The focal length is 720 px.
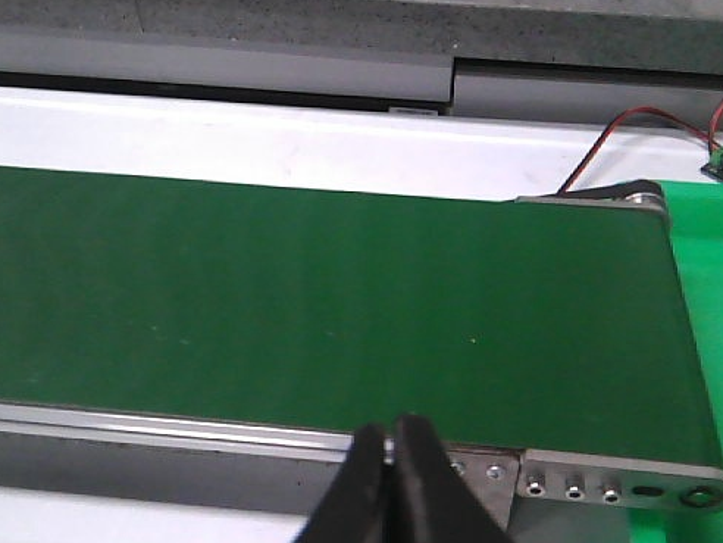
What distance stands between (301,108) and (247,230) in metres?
0.228

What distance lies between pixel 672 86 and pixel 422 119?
0.594 ft

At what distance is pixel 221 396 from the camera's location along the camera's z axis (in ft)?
0.975

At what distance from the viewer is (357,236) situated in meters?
0.365

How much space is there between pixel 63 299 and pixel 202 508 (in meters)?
0.115

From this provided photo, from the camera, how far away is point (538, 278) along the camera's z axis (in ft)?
1.115

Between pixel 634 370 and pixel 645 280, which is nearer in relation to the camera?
pixel 634 370

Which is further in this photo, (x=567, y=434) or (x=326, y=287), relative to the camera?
(x=326, y=287)

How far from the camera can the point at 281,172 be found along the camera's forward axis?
509 millimetres

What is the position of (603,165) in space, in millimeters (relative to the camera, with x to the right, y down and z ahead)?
(170, -74, 506)

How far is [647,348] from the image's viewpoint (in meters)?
0.309

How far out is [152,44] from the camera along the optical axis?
0.552 m

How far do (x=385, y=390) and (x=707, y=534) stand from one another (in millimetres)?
158

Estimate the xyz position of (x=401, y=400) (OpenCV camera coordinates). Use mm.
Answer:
(17, 53, 294)

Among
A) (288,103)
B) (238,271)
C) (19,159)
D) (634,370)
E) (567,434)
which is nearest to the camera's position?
(567,434)

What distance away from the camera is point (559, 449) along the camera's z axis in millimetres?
275

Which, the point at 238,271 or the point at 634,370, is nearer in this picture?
the point at 634,370

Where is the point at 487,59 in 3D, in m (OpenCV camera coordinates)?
(0.093, -0.157, 0.538)

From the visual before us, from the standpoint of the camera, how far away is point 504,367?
304mm

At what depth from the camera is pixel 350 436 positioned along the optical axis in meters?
0.283

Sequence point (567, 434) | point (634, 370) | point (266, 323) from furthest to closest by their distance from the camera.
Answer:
1. point (266, 323)
2. point (634, 370)
3. point (567, 434)

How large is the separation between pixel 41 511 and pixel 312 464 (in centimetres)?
13.5

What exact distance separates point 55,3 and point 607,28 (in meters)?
0.388
